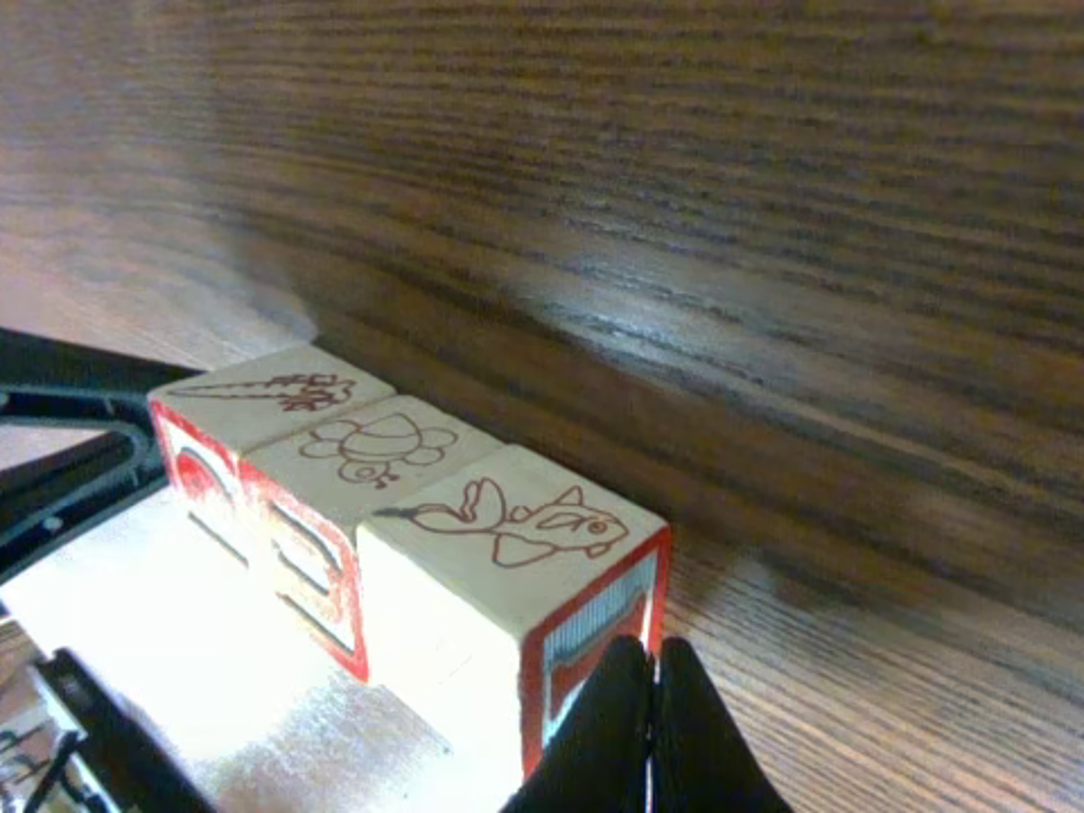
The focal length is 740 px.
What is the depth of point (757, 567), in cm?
9.6
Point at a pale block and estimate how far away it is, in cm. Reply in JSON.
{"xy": [513, 561], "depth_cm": 9.1}
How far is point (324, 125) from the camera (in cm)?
12.0
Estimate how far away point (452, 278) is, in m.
0.113
